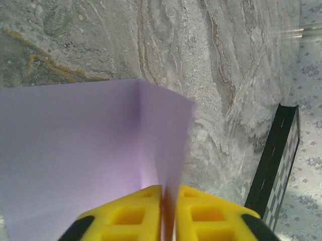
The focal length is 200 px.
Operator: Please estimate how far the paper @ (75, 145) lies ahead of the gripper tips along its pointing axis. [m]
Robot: 0.032
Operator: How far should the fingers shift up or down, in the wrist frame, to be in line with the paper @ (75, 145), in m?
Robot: up: 0.006
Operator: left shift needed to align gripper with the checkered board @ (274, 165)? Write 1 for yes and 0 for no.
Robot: 0
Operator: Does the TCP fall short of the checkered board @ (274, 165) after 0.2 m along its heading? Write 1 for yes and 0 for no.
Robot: 1
